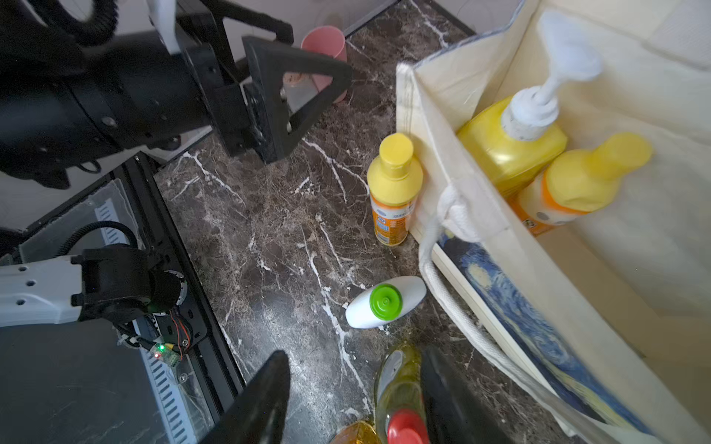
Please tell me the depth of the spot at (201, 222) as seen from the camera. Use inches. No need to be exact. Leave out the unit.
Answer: 19
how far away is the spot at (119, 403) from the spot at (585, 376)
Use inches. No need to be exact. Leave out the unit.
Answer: 24
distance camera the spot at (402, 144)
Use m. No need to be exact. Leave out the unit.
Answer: 0.20
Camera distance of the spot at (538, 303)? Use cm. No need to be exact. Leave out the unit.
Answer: 16
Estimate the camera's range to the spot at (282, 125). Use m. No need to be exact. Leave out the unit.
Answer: 0.16
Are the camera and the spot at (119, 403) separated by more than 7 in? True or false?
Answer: True
